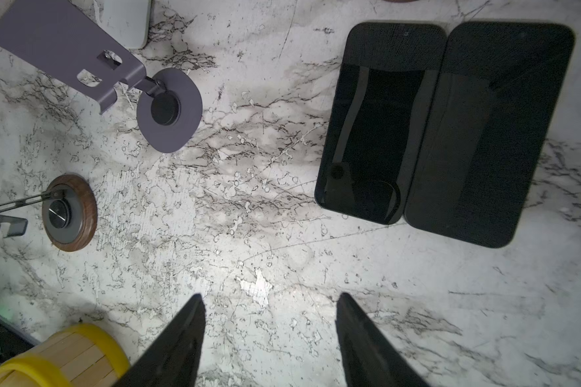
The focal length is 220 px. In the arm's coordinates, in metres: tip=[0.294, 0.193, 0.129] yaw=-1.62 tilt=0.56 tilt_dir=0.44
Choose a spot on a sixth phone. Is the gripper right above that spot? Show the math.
Sixth phone: pixel (490, 135)
Going straight down, the gripper lands at: (302, 241)
Error right in the image: about 0.136 m
Error up in the image: about 0.081 m
Image right, in the arm's axes = (cos(yaw), sin(yaw)) = (cos(-1.62), sin(-1.62)) = (-0.049, -0.999)
Image up, in the arm's axes = (-sin(yaw), cos(yaw)) = (0.999, -0.049)
Move = error right * image right + error up * image up = 0.136 * (-0.049, -0.999) + 0.081 * (0.999, -0.049) = (0.074, -0.140) m
New position = tip + move = (0.294, 0.193) + (0.074, -0.140) = (0.368, 0.053) m
Length of the move = sqrt(0.074^2 + (-0.140)^2) = 0.158 m
Lined up (within 0.02 m)? 0.158 >= 0.02, so no
